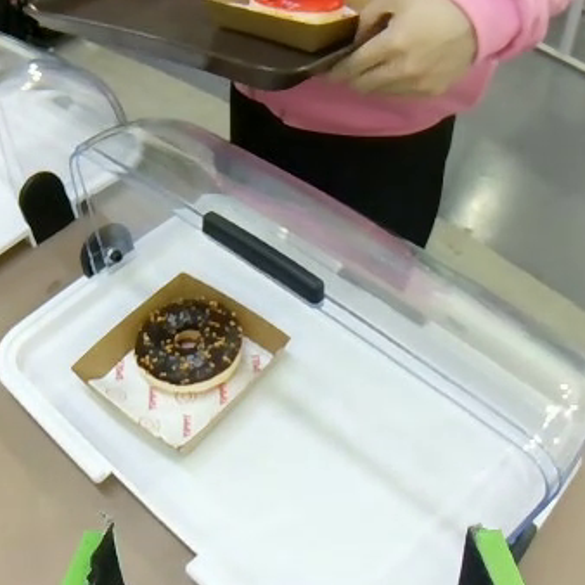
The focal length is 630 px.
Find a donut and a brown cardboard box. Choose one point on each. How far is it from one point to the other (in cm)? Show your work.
Donut: pixel (191, 340), depth ≈ 53.6 cm
Brown cardboard box: pixel (101, 357), depth ≈ 53.2 cm
Offset across the image ≈ 8.1 cm
Depth offset = 53.6 - 53.2 = 0.4 cm
Total distance = √(offset across the image² + depth offset²) = √(8.1² + 0.4²) = 8.1 cm
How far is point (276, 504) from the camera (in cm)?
47.7
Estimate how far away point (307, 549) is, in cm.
45.5
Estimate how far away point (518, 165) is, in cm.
218.6
